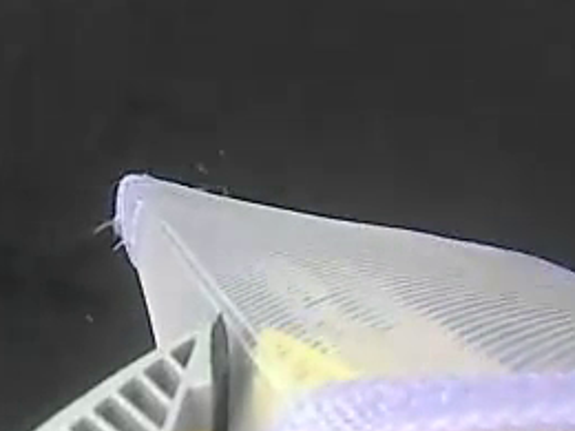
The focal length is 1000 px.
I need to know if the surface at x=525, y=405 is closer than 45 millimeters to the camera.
no

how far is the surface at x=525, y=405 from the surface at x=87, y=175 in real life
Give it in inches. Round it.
Best guess: 9 inches.

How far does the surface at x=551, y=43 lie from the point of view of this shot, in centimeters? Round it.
Looks like 36 centimeters.

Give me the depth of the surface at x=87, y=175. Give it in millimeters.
Around 319 millimeters.

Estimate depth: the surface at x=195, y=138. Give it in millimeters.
327 millimeters or so.

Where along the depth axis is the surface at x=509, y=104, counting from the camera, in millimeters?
Roughly 347 millimeters.

